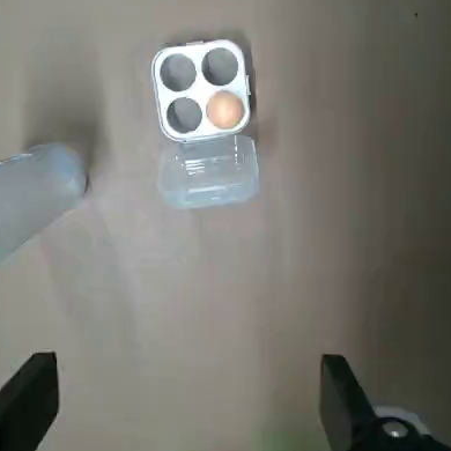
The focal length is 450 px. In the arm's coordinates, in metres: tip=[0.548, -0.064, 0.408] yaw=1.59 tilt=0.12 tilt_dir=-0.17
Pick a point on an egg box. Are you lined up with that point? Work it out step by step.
Egg box: pixel (204, 89)
Where the gripper would land: (218, 198)
Offset right in the image ≈ -0.019 m
Offset up in the image ≈ 0.103 m
Image right, in the arm's axes = (cos(yaw), sin(yaw)) = (cos(1.59), sin(1.59)) = (-0.019, 1.000)
Image up, in the arm's axes = (-sin(yaw), cos(yaw)) = (-1.000, -0.019)
Move = offset right × image right + offset up × image up = -0.019 × (-0.019, 1.000) + 0.103 × (-1.000, -0.019) = (-0.103, -0.021) m
Target = tip + move = (0.548, -0.064) + (-0.103, -0.021) = (0.445, -0.085) m
Distance to move = √((-0.103)² + (-0.021)²) = 0.105 m
Lined up (within 0.02 m)? 0.105 ≥ 0.02, so no
